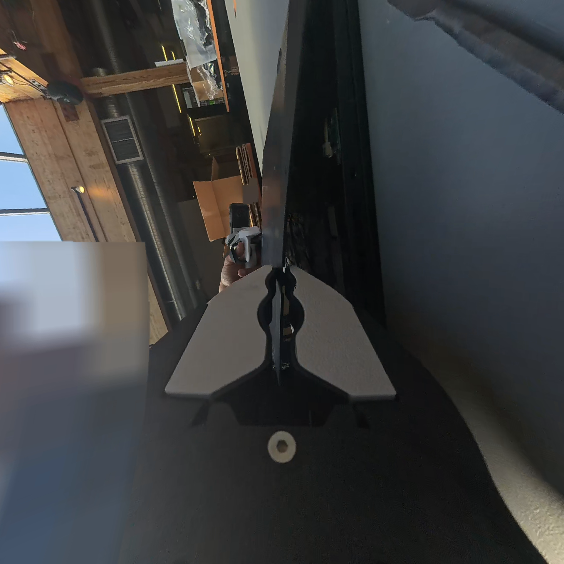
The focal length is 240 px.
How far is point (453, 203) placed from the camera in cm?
7.4

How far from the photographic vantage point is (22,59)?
3025 millimetres

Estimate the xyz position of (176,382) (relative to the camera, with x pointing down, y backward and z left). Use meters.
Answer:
(0.028, -0.066, 0.029)

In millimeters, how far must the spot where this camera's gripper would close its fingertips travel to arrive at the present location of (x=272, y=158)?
88

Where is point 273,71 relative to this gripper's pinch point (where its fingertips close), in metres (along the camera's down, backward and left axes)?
(-0.227, -0.121, 0.010)

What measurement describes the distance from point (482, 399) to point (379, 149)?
4.13 inches

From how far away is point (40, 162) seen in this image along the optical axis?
3.87 meters

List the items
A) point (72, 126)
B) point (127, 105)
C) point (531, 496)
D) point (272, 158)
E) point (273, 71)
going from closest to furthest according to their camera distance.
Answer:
point (531, 496) < point (272, 158) < point (273, 71) < point (72, 126) < point (127, 105)

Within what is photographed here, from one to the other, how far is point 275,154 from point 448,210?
11.9 cm

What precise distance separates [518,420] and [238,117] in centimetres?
580.6

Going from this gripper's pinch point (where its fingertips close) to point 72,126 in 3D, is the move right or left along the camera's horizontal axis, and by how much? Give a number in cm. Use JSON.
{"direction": "left", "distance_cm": 335.0}

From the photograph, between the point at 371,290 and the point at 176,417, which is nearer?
the point at 176,417

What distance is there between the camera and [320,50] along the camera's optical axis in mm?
110

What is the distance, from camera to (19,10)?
10.680 feet

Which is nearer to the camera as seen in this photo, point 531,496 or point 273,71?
point 531,496

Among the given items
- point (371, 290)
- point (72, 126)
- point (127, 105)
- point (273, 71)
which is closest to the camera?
point (371, 290)

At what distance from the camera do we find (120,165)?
4289 millimetres

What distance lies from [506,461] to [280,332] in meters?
0.10

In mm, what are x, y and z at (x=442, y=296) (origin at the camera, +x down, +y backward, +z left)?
(5, -88, -60)

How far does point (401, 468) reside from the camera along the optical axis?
47 millimetres

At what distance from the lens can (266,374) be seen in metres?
0.07

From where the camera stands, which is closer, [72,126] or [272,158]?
[272,158]

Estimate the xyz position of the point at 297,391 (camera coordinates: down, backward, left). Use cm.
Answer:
(3.5, -7.7, -0.5)

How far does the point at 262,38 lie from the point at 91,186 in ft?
16.81

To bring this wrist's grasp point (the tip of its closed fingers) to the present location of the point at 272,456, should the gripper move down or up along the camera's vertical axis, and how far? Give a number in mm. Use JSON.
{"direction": "down", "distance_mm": 44}

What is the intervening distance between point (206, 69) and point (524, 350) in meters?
3.91

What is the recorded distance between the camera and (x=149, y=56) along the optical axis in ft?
15.58
